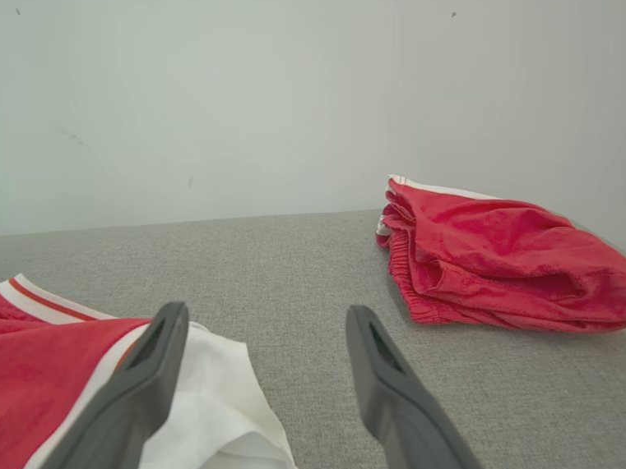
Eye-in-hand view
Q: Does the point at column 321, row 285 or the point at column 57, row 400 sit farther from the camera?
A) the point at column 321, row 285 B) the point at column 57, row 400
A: A
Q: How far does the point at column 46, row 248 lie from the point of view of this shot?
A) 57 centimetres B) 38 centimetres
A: B
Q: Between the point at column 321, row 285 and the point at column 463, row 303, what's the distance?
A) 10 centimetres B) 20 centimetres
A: A
